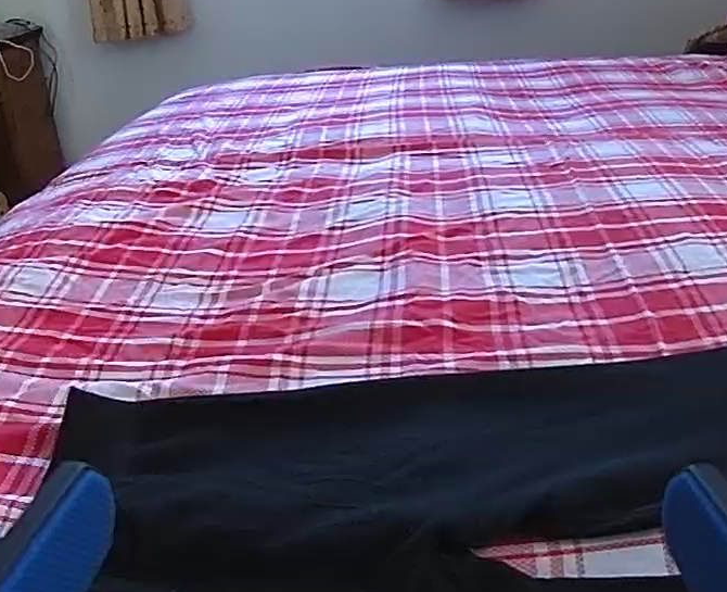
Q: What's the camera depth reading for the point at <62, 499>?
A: 0.100 m
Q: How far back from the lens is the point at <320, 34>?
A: 2.278 m
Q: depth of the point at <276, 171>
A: 0.897 m
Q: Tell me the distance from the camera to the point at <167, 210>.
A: 0.763 m
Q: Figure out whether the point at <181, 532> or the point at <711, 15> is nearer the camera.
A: the point at <181, 532>
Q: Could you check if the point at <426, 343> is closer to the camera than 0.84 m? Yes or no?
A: yes
